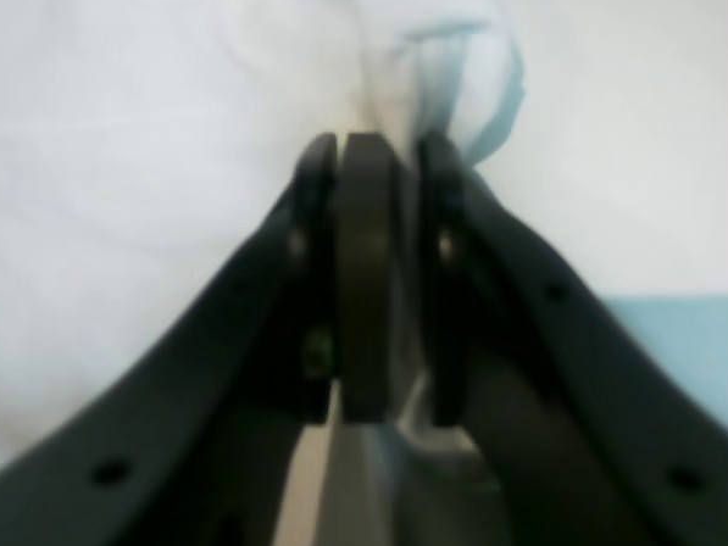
Q1. depth check: the point at (61,517) vs the point at (209,336), which is farther
a: the point at (209,336) b: the point at (61,517)
A1. a

Q2. depth check: the point at (595,425) vs the point at (488,294), which is farther
a: the point at (488,294) b: the point at (595,425)
A2. a

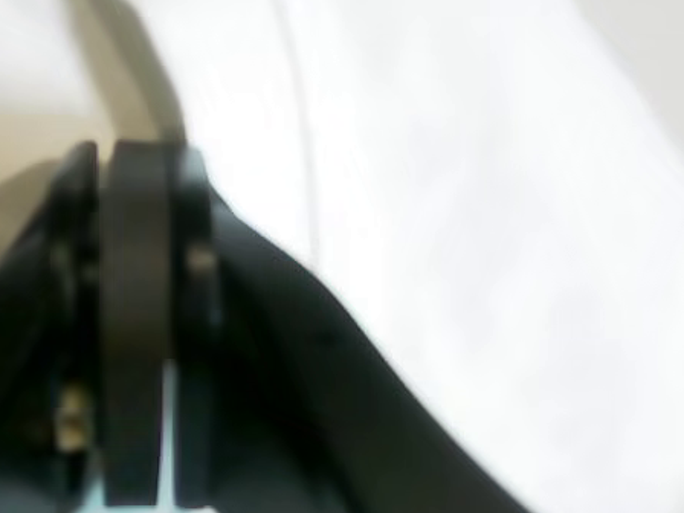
Q3. depth check: the point at (6,345) vs the point at (472,324), which is farther
a: the point at (6,345) b: the point at (472,324)
A3. b

Q4. depth check: the point at (116,228) vs the point at (645,41), which is farther
a: the point at (116,228) b: the point at (645,41)
A4. b

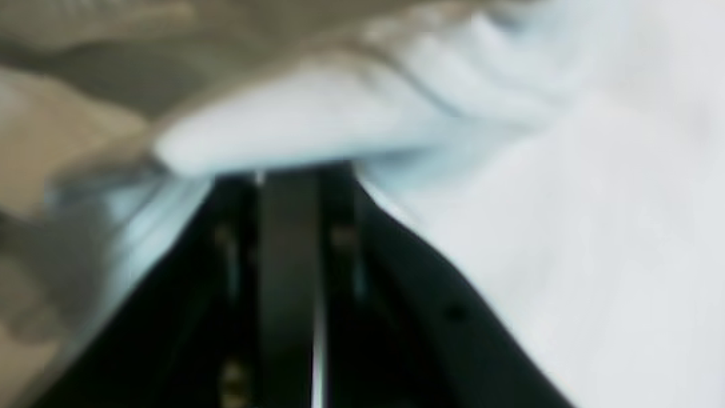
Q5. depth check: the point at (693,46) vs the point at (200,290), which is farther
a: the point at (693,46) b: the point at (200,290)
A5. a

Q6. depth check: the point at (282,207) vs the point at (673,376), which is farther
a: the point at (673,376) b: the point at (282,207)
A6. a

